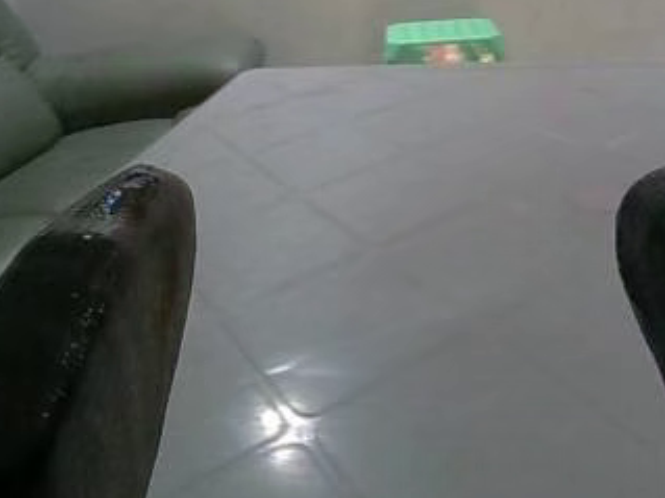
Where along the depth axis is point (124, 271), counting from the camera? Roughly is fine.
8 cm.
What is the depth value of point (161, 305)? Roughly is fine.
9 cm.
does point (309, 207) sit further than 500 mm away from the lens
Yep.
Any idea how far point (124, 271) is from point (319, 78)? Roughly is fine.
87 cm.
